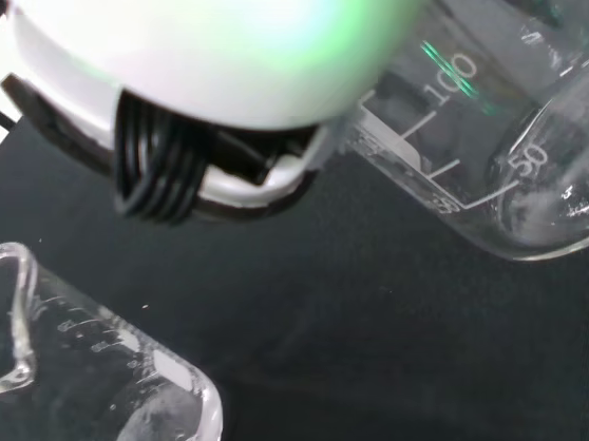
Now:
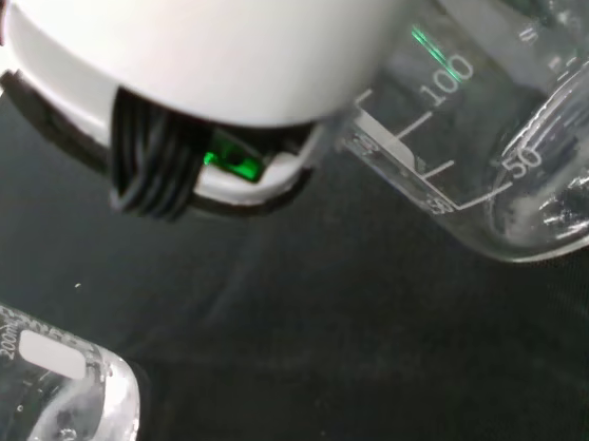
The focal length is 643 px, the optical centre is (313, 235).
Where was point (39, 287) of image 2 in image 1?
[104, 303]
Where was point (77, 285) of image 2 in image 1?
[144, 306]
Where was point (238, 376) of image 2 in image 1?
[308, 400]
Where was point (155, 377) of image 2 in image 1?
[232, 393]
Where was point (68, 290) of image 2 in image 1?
[136, 309]
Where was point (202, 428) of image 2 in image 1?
[279, 437]
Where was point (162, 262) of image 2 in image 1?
[231, 300]
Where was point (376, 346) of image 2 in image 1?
[423, 391]
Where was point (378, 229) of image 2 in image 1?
[424, 305]
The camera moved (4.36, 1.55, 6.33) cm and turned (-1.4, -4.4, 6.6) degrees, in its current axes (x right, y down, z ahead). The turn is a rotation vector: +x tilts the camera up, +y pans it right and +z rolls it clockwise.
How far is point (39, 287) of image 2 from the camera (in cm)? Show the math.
Match in image 1: (104, 303)
Lens distortion: small
Without the rotation = (104, 303) rotated by (1.4, 4.4, -6.6) degrees = (166, 306)
Disparity in x = 166 - 39 = 127 px
Pixels from centre = 166 - 313 = -147 px
Depth = (focal length · move right - pixels from centre · move ahead) / disparity = (643 · 4.36 - (-147) · 6.33) / 127 = (2803.48 - (-930.51)) / 127 = 3733.99 / 127 = 29.4 cm
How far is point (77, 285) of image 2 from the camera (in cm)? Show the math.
Match in image 1: (144, 306)
Lens distortion: small
Without the rotation = (144, 306) rotated by (1.4, 4.4, -6.6) degrees = (204, 305)
Disparity in x = 204 - 77 = 127 px
Pixels from centre = 204 - 313 = -109 px
Depth = (focal length · move right - pixels from centre · move ahead) / disparity = (643 · 4.36 - (-109) · 6.33) / 127 = (2803.48 - (-689.97)) / 127 = 3493.45 / 127 = 27.5 cm
